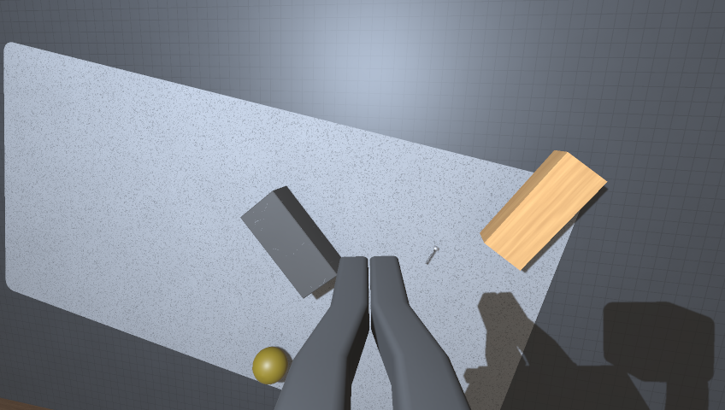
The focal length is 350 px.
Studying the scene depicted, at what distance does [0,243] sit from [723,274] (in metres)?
0.878

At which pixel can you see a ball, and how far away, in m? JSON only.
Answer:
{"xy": [270, 365], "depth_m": 0.413}

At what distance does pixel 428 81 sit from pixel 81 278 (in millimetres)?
525

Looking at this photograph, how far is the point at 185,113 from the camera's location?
1.350 feet

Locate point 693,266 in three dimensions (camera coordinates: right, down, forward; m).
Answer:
(0.318, 0.059, 0.340)

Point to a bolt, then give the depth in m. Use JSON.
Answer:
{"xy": [432, 254], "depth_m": 0.383}

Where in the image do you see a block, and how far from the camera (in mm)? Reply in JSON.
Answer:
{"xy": [541, 207], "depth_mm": 322}

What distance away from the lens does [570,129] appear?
0.338m

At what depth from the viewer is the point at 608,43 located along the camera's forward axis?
319 mm

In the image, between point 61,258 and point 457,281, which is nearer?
point 457,281

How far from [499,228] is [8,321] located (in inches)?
28.02

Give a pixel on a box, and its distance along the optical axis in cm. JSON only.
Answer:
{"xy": [293, 241], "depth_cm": 37.5}

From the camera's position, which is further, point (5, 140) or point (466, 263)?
point (5, 140)

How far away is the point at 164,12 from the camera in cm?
39.4

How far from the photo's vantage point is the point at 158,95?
1.357 feet

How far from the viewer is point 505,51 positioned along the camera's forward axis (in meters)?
0.336

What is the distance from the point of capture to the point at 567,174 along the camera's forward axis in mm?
313

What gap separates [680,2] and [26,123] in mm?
725

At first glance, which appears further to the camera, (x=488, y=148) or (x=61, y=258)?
(x=61, y=258)

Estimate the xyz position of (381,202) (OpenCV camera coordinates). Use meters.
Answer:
(0.021, -0.003, 0.387)

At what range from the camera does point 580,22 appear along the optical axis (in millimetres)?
320
